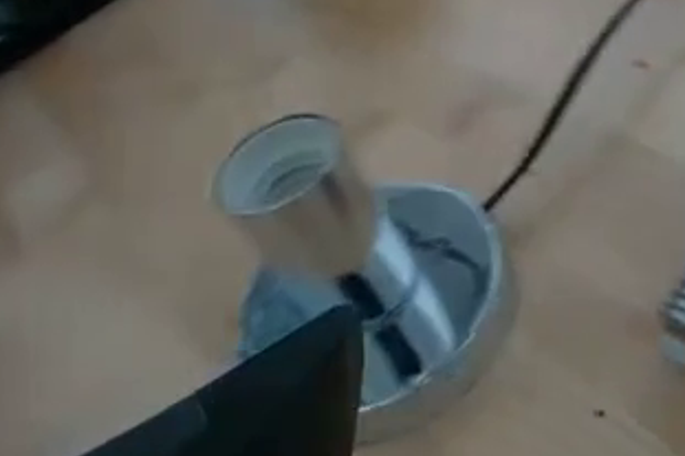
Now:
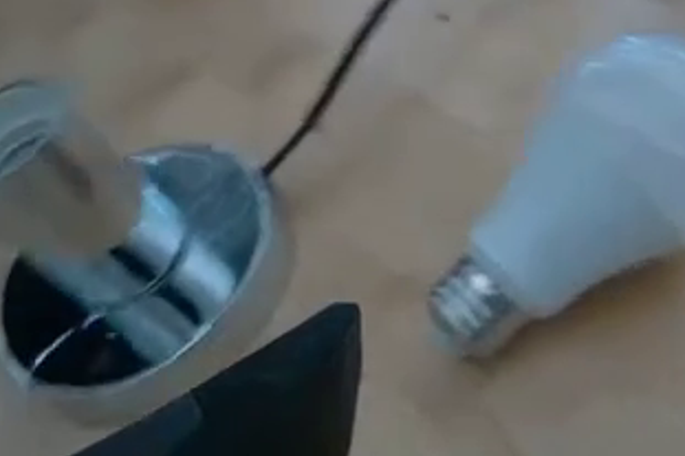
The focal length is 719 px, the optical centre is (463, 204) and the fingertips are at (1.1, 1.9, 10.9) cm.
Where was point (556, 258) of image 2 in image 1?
out of view
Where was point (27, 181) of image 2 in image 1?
[301, 203]
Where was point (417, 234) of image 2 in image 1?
[636, 263]
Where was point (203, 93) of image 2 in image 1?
[403, 138]
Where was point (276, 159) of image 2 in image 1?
[496, 195]
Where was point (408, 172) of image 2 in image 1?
[625, 207]
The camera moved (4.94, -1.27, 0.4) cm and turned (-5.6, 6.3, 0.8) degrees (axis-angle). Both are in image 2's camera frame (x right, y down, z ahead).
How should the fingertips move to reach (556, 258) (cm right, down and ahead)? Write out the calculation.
Same point in image 1: out of view, so can't triangulate
Estimated depth ≈ 19.4 cm
Right of the camera = (x - centre x) × depth / focal length = (556 - 463) × 19.4 / 719 = 2.5 cm
Down from the camera = (y - centre y) × depth / focal length = (258 - 204) × 19.4 / 719 = 1.5 cm
Offset = (right, down, depth) - fingertips = (2.5, 1.5, 19.4) - (1.1, 1.9, 10.9) = (1.4, -0.4, 8.5) cm
Is that point where the fingertips would close? no
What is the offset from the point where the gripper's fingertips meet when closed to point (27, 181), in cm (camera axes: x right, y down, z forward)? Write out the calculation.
Same point in image 1: (301, 203)
Lens distortion: small
Without the rotation = (301, 203) rotated by (5.6, -6.3, -0.8) degrees = (214, 134)
Shift in x = 214 - 27 = 187 px
Pixels from centre = 214 - 463 = -249 px
Depth = (focal length × move right - pixels from centre × move ahead) / shift = (719 × 4.94 - (-249) × 0.4) / 187 = (3551.86 - (-99.6)) / 187 = 3651.46 / 187 = 19.5 cm
Right of the camera ≈ -12.0 cm
Down from the camera ≈ -0.6 cm
Offset = (right, down, depth) - fingertips = (-12.0, -0.6, 19.5) - (1.1, 1.9, 10.9) = (-13.1, -2.5, 8.6) cm
Is that point where the fingertips would close? no
